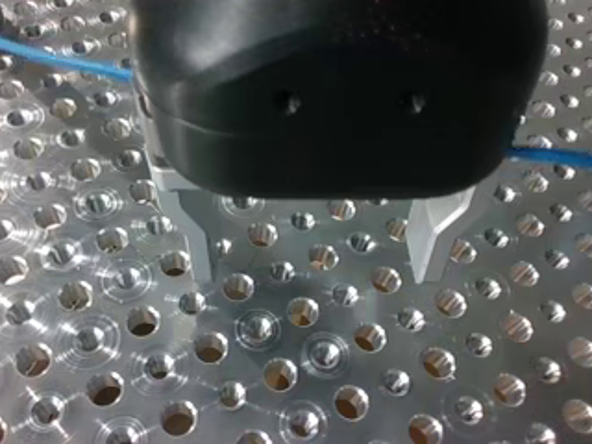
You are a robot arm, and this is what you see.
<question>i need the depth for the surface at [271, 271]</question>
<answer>around 16.8 centimetres</answer>
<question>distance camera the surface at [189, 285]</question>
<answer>around 16.1 centimetres</answer>
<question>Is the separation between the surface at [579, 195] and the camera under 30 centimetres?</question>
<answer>yes</answer>
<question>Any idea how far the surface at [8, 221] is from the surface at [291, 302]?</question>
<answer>around 8.7 centimetres</answer>
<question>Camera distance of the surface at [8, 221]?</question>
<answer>around 16.4 centimetres</answer>
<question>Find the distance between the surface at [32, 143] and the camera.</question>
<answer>around 18.2 centimetres</answer>
